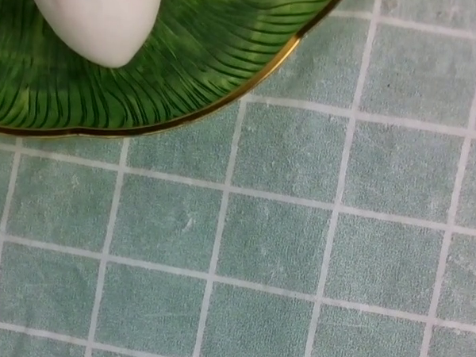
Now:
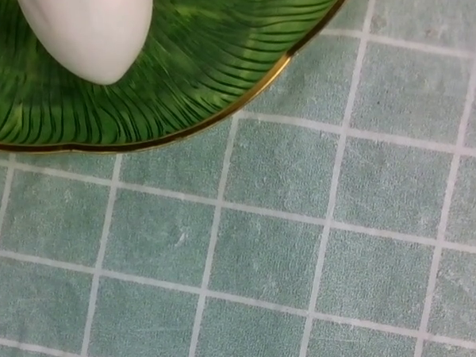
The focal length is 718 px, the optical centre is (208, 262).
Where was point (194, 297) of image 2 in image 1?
[202, 282]
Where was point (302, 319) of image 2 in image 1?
[310, 304]
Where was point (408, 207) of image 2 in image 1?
[418, 191]
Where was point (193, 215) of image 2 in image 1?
[200, 200]
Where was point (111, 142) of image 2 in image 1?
[118, 126]
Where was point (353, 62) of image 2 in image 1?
[363, 44]
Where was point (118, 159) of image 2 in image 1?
[125, 143]
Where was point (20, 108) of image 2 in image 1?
[26, 92]
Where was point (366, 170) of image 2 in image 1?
[375, 154]
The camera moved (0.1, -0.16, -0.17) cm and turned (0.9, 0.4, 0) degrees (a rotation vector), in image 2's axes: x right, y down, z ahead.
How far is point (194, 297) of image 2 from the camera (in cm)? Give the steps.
Match in image 1: (202, 282)
Lens distortion: small
With the camera's turn undone = (202, 282) rotated by (-0.9, -0.4, 0) degrees = (197, 293)
Shift in y = 293 - 297 = -4 px, too small to triangulate
Depth ≈ 31.9 cm
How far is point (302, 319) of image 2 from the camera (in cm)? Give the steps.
Match in image 1: (310, 304)
Lens distortion: small
With the camera's turn undone = (310, 304) rotated by (-0.9, -0.4, 0) degrees = (305, 315)
Shift in y = 315 - 319 = -4 px, too small to triangulate
Depth ≈ 31.4 cm
